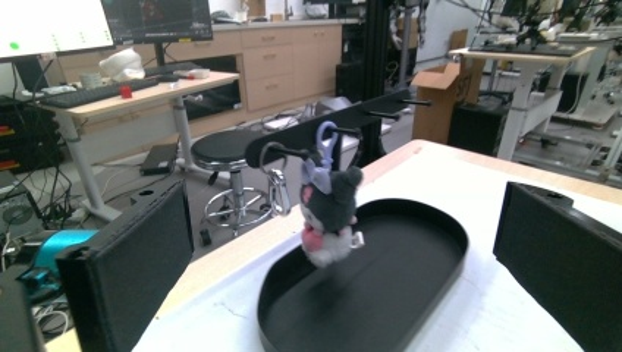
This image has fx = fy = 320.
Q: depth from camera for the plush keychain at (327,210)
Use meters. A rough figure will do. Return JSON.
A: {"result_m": 0.31}
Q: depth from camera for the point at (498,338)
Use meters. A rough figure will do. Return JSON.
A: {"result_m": 0.30}
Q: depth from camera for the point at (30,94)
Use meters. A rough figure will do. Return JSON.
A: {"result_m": 1.23}
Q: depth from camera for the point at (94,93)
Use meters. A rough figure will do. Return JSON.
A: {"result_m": 1.21}
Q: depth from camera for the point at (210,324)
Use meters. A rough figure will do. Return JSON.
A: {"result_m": 0.32}
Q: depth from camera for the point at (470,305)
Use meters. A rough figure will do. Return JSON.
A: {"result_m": 0.34}
